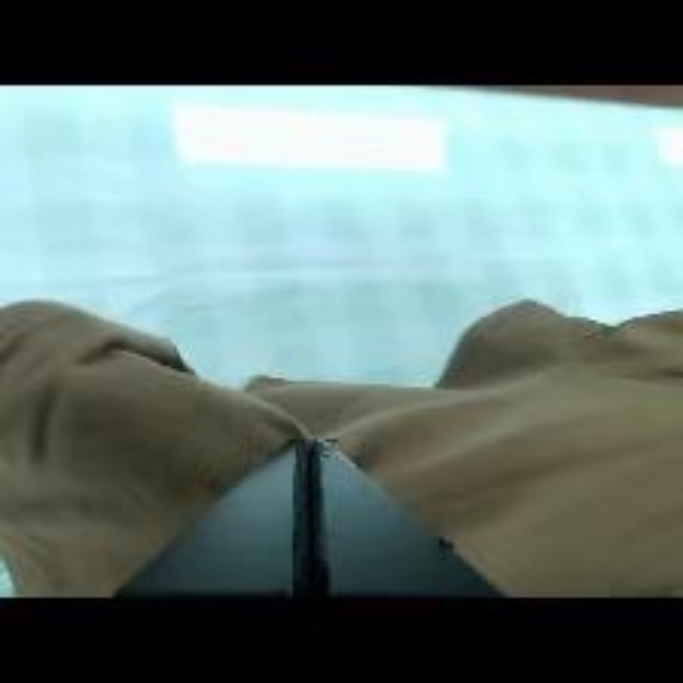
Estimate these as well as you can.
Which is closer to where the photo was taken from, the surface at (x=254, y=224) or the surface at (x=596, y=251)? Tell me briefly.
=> The surface at (x=254, y=224) sits closer.
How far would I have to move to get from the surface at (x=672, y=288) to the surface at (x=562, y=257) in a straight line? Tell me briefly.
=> Roughly 15.5 centimetres in a straight line.
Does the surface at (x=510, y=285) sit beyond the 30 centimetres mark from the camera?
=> Yep
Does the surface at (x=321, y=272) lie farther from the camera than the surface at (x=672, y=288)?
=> Nope
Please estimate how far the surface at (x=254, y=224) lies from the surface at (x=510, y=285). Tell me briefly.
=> 25.8 centimetres or so.
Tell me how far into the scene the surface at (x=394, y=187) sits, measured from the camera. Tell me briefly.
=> It's about 68.0 centimetres away.
